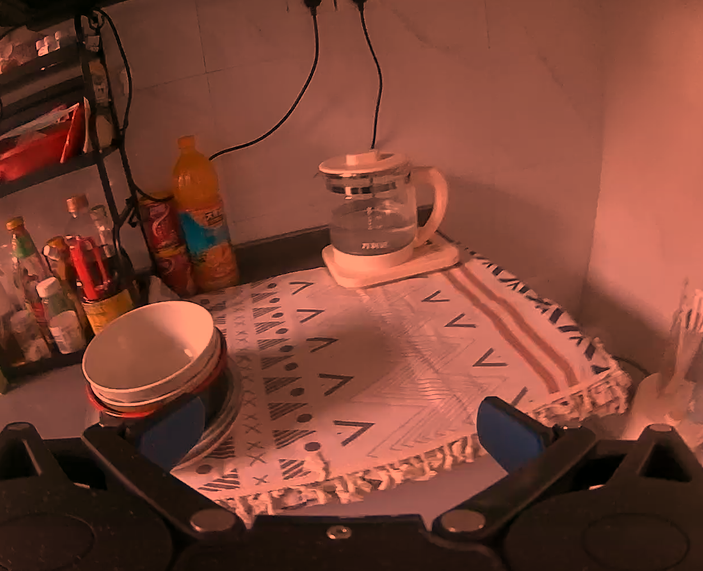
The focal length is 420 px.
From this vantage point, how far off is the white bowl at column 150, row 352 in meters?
0.461
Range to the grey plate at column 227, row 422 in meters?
0.416
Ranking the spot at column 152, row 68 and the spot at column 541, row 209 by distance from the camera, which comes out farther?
spot at column 541, row 209
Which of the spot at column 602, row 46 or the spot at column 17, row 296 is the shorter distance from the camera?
spot at column 17, row 296
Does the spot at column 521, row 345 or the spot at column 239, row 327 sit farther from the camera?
spot at column 239, row 327
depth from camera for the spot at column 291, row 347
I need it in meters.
0.595
